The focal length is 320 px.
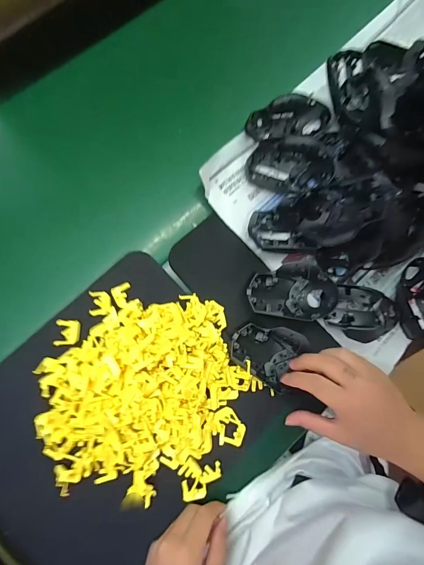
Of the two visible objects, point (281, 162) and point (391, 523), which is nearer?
point (391, 523)

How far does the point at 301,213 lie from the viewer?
426mm

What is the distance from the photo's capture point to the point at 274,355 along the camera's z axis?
0.425m

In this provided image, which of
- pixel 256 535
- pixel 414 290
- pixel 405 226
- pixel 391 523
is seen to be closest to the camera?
pixel 391 523

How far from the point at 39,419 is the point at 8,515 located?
15.0cm

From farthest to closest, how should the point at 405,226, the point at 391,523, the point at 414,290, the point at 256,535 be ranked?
the point at 414,290, the point at 405,226, the point at 256,535, the point at 391,523

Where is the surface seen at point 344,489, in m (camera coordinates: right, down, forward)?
(0.160, 0.251, 0.384)

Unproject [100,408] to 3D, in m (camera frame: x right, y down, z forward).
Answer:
(-0.127, 0.143, 0.362)

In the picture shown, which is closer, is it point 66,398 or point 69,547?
point 66,398

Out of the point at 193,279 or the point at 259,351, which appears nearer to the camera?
the point at 259,351

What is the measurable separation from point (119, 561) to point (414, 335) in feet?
1.781

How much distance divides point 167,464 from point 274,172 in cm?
41.6

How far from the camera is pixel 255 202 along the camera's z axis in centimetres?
45.1

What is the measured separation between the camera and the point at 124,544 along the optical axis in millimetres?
483

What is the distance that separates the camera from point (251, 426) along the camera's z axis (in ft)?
1.414

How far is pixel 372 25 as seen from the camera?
511 millimetres

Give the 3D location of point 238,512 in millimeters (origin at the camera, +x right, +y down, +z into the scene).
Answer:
(33, 285, 394)

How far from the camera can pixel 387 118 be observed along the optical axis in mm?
373

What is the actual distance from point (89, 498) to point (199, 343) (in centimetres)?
31.2

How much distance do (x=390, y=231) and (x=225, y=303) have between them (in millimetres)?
237

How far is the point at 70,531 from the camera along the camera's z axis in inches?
17.85

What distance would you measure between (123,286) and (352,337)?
0.317 meters

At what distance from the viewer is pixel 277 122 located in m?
0.474
